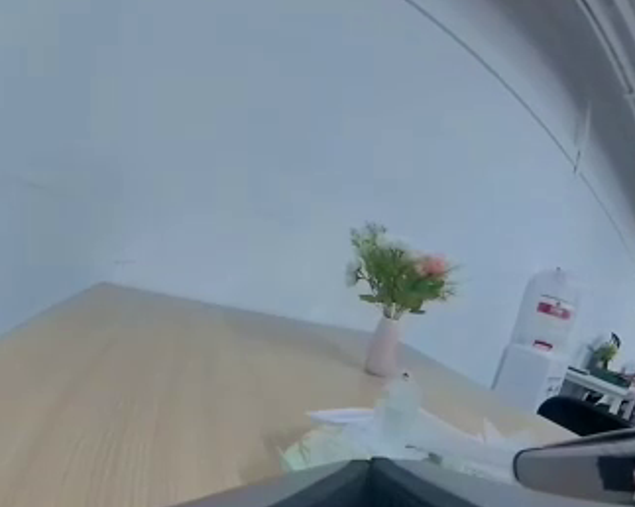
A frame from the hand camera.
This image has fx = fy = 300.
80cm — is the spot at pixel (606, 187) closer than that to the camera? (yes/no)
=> No
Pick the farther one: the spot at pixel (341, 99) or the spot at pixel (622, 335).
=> spot at pixel (622, 335)
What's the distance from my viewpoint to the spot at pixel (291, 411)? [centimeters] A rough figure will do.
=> 34
